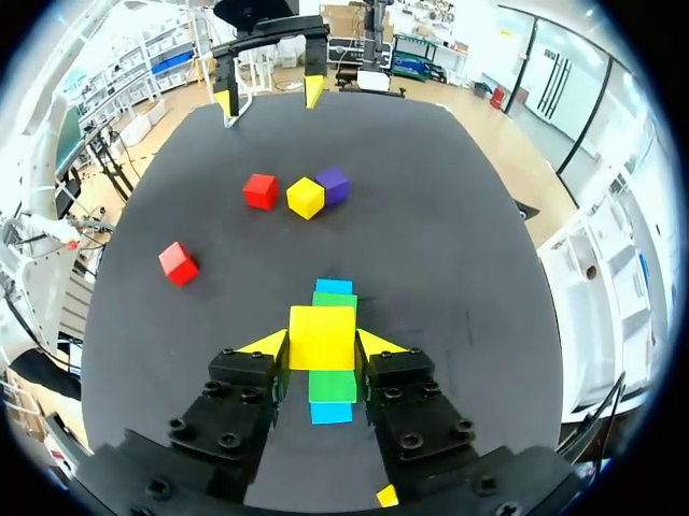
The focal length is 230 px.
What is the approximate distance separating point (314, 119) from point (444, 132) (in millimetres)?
268

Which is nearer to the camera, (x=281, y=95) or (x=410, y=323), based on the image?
(x=410, y=323)

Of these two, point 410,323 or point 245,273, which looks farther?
point 245,273

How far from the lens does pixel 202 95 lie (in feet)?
7.624

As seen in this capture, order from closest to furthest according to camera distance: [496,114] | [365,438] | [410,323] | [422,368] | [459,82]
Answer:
[422,368]
[365,438]
[410,323]
[496,114]
[459,82]

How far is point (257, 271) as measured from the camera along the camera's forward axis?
22.4 centimetres

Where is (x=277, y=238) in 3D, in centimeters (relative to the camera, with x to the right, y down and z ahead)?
(-5.7, -1.3, 24.5)

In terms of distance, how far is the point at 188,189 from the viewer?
282mm

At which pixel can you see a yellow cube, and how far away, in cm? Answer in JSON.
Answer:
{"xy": [321, 328], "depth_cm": 11.0}

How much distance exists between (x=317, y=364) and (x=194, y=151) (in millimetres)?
411

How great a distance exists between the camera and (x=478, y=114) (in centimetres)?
233.8

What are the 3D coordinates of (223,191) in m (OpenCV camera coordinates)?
(-0.145, -0.080, 0.280)

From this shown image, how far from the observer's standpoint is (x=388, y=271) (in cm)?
22.9

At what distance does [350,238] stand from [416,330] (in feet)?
0.393

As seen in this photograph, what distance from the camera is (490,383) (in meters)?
0.165

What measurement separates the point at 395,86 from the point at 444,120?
2963 millimetres

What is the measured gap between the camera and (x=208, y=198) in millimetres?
274

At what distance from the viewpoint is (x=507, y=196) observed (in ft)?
0.999
